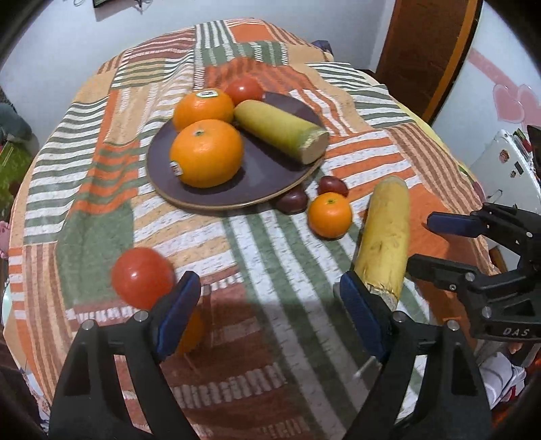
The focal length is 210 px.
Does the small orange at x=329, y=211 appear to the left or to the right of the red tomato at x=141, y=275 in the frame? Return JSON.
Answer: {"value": "right"}
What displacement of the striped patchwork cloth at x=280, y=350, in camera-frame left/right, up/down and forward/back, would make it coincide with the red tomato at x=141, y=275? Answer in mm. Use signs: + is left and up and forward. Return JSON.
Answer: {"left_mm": 86, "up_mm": 43, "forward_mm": 1}
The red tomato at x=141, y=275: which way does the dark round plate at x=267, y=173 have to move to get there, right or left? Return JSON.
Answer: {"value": "left"}
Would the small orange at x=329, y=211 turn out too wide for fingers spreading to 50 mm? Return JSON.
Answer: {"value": false}
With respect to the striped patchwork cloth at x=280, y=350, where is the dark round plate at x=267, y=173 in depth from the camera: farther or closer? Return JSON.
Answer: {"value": "farther"}
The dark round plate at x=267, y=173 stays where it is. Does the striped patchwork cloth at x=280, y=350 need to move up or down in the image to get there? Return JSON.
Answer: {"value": "up"}
